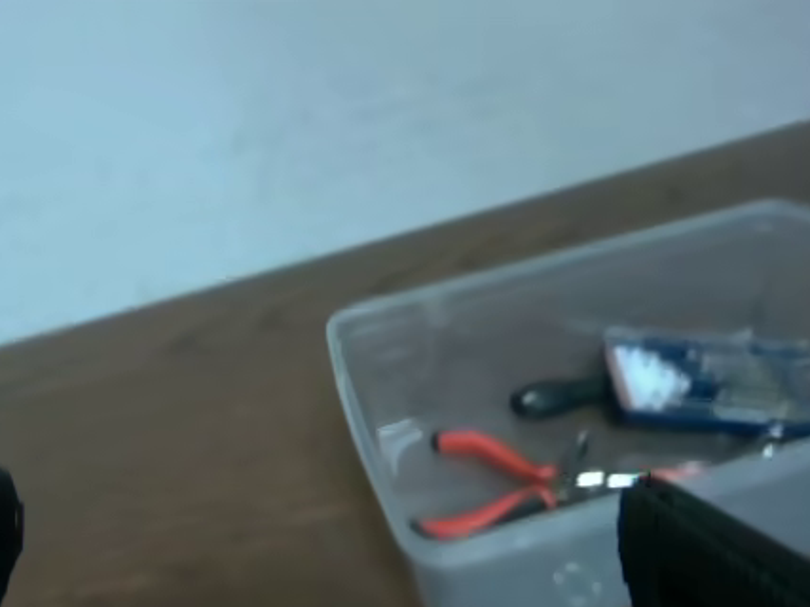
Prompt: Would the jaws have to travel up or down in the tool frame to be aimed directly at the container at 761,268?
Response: Down

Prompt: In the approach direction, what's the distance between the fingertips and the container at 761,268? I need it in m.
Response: About 0.299 metres

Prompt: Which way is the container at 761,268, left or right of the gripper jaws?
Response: Right

